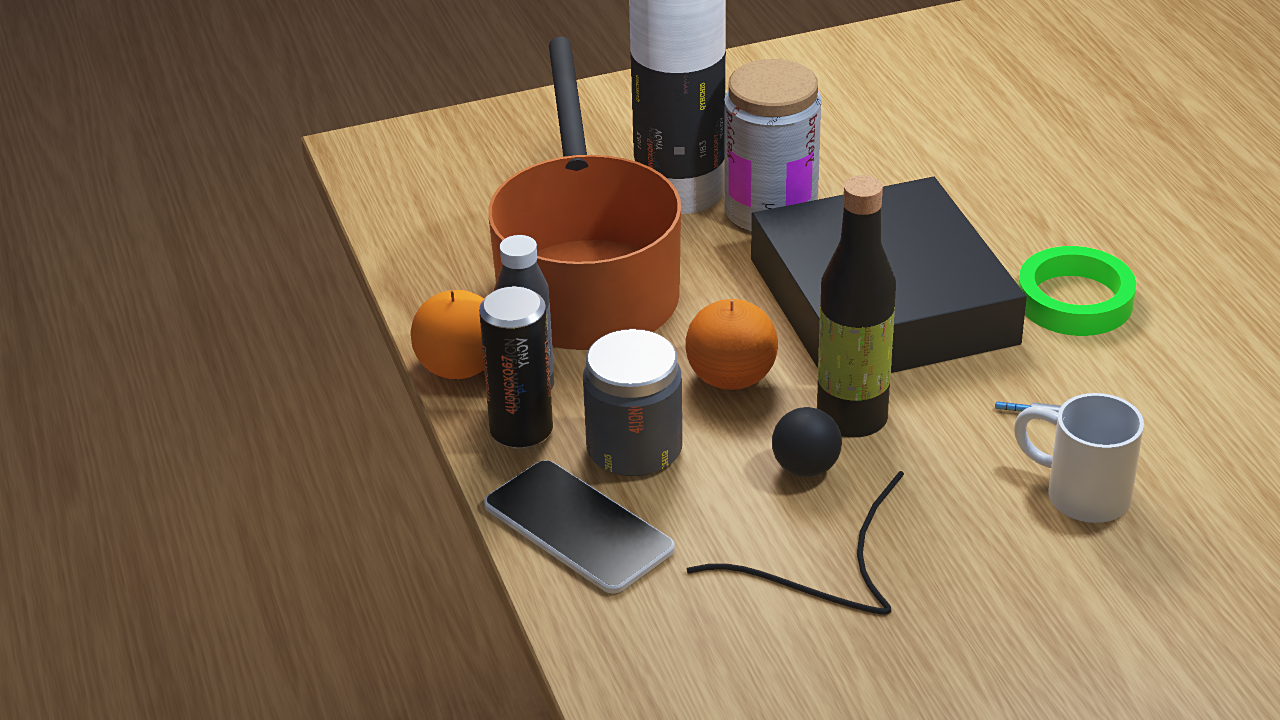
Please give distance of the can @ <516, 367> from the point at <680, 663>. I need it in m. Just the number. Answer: 0.29
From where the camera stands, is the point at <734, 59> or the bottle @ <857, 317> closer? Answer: bottle @ <857, 317>
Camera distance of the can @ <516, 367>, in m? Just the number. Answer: 1.74
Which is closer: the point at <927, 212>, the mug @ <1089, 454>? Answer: mug @ <1089, 454>
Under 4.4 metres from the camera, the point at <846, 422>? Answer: yes
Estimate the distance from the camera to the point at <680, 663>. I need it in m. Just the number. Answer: 1.60
